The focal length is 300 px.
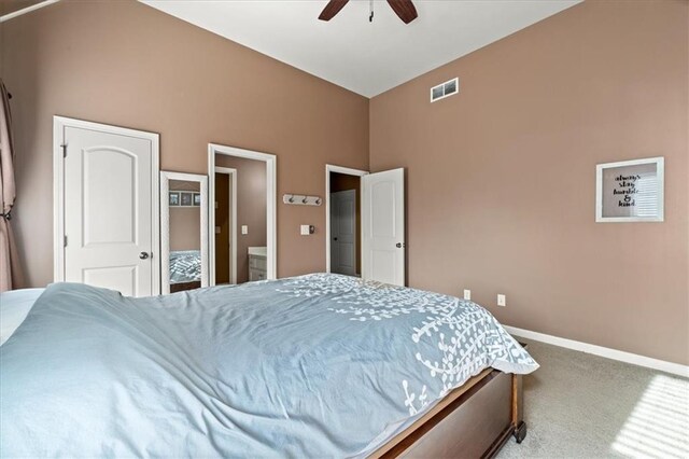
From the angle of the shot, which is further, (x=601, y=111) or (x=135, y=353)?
(x=601, y=111)

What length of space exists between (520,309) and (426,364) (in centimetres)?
271

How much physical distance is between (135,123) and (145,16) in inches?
42.2

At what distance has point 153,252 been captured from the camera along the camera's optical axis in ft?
9.75

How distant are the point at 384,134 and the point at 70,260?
414 cm

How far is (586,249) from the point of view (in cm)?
291

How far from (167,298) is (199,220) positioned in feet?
5.27

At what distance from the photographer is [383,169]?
189 inches

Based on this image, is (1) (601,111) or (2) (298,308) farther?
(1) (601,111)

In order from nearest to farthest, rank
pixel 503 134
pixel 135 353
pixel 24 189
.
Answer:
pixel 135 353
pixel 24 189
pixel 503 134

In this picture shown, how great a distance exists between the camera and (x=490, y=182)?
3602mm

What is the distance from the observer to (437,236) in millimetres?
4121

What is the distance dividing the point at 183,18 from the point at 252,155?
1.52 metres

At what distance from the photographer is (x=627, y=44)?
2.69m

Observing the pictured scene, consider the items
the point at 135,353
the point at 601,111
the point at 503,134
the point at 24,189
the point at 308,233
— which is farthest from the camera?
the point at 308,233

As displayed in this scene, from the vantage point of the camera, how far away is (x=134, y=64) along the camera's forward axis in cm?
287

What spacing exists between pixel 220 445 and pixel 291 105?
4.00m

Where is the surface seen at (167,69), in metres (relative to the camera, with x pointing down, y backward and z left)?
(-1.64, -3.06, 1.81)

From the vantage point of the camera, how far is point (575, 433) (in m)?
1.77

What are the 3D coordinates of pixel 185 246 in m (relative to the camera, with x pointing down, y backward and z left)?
(0.18, -3.17, 1.68)

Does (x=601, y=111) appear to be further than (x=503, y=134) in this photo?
No

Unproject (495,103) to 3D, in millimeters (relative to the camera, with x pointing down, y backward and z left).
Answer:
(-1485, -3545, -1791)

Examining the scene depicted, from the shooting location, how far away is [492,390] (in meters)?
1.51
